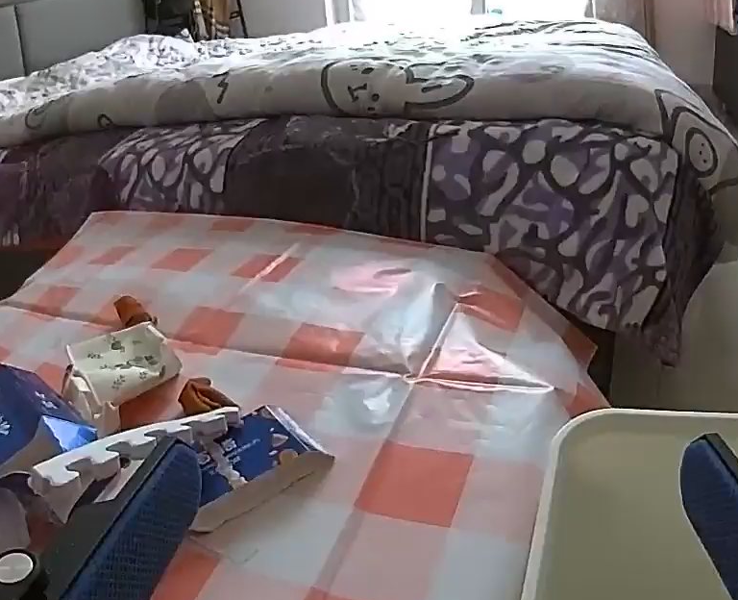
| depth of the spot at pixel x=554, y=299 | 599 millimetres. |
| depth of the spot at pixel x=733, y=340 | 799 millimetres. |
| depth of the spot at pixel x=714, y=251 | 604 millimetres. |
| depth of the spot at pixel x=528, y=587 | 254 millimetres. |
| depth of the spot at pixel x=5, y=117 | 1129 millimetres. |
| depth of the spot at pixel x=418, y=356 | 440 millimetres. |
